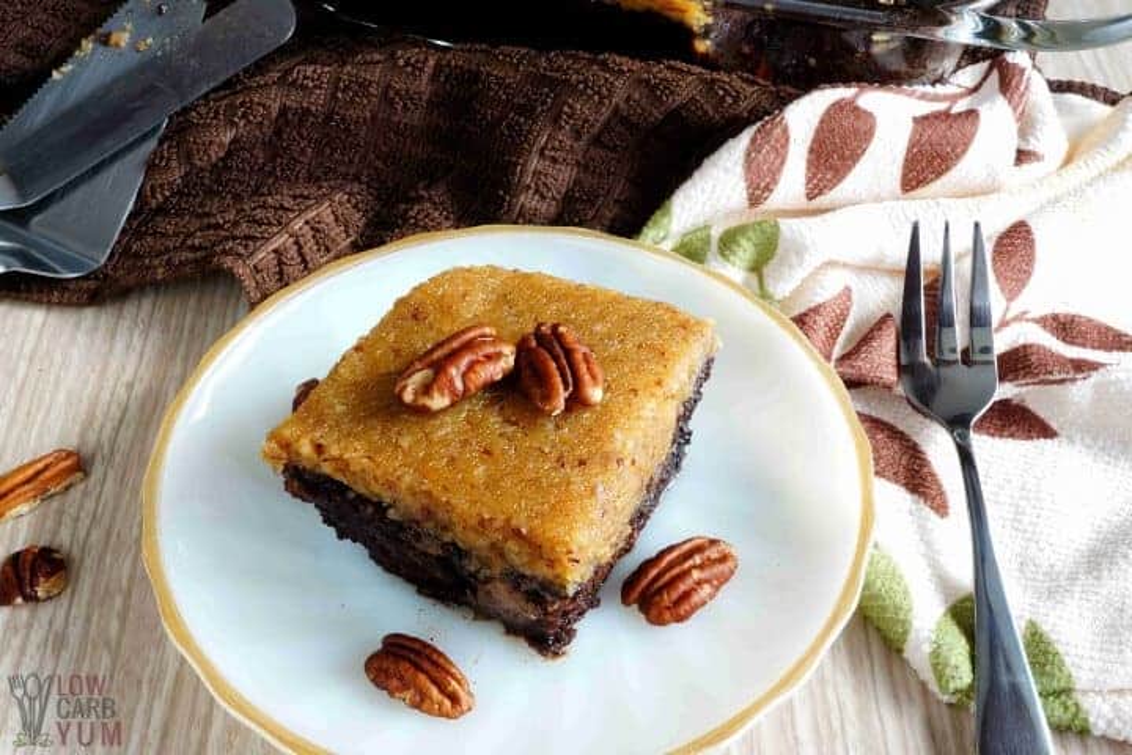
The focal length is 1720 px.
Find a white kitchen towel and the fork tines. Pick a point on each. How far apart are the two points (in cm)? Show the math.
White kitchen towel: pixel (1047, 343), depth: about 47.9 cm
Fork tines: pixel (947, 305), depth: about 47.3 cm
Offset across the image: about 3.1 cm
Depth offset = 47.9 - 47.3 = 0.6 cm
Total distance = sqrt(offset across the image^2 + depth offset^2) = sqrt(3.1^2 + 0.6^2) = 3.2 cm
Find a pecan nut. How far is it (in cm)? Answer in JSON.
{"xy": [455, 368], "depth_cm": 39.6}
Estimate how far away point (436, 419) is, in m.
0.399
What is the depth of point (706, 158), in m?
0.506
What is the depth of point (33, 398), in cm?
48.4
